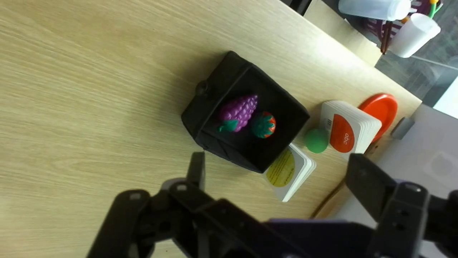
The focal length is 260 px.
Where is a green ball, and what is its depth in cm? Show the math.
Position in the image: (316, 141)
Edges: (303, 140), (328, 140)
Apparent size = 328 − 303 = 25 px
Physical size ≈ 5.0 cm
Depth = focal length × physical size ÷ apparent size = 260 × 5.0 ÷ 25 = 52.0 cm
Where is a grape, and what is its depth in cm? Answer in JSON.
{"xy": [240, 110], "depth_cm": 41.0}
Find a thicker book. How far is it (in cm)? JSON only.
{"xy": [344, 129], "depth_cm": 50.4}
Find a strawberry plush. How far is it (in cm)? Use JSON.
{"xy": [268, 124], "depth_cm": 44.7}
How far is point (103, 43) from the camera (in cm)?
33.0
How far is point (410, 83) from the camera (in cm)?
191.0
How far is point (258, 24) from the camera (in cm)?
39.5
